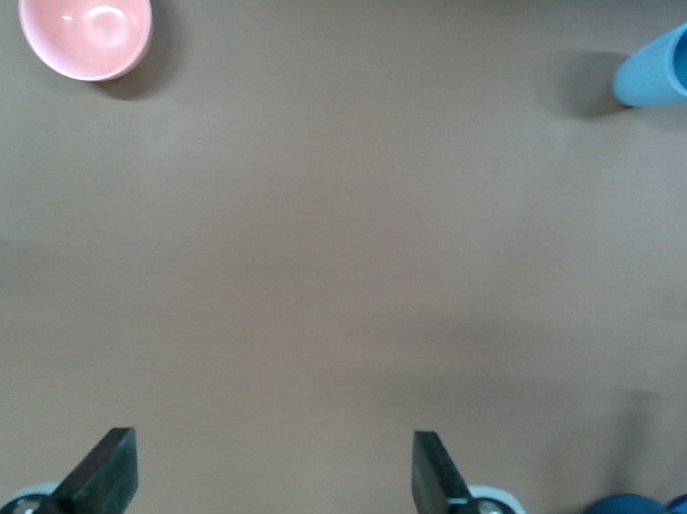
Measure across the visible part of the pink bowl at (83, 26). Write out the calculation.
Real size ≈ 13.7 cm
Opposite edges: (22, 29), (152, 29)
Apparent size = 152 - 22 = 130 px
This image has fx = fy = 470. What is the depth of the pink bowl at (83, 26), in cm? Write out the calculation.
Distance from the camera = focal length × real size / apparent size = 470 × 13.7 / 130 = 49.5 cm
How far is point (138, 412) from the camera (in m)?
0.624
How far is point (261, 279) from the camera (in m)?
0.592
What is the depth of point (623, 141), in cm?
56.5
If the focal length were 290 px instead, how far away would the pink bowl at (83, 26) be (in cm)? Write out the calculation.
Distance from the camera = focal length × real size / apparent size = 290 × 13.7 / 130 = 30.6 cm
